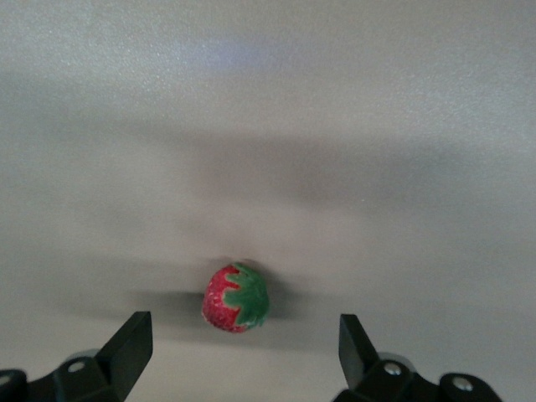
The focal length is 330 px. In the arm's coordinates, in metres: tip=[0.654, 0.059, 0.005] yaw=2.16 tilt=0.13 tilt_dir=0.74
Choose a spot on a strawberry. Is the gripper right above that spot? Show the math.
Strawberry: pixel (235, 301)
Going straight down, the gripper lands at: (249, 313)
Error right in the picture: about -0.005 m
Error up in the picture: about 0.021 m
Picture right, in the arm's axes = (cos(yaw), sin(yaw)) = (cos(2.16), sin(2.16)) = (-0.556, 0.831)
Picture up, in the arm's axes = (-sin(yaw), cos(yaw)) = (-0.831, -0.556)
Move = error right * picture right + error up * picture up = -0.005 * (-0.556, 0.831) + 0.021 * (-0.831, -0.556) = (-0.015, -0.016) m
Target = tip + move = (0.654, 0.059) + (-0.015, -0.016) = (0.639, 0.043) m
Length of the move = sqrt((-0.015)^2 + (-0.016)^2) = 0.022 m
Lined up (within 0.02 m)? 0.022 >= 0.02, so no
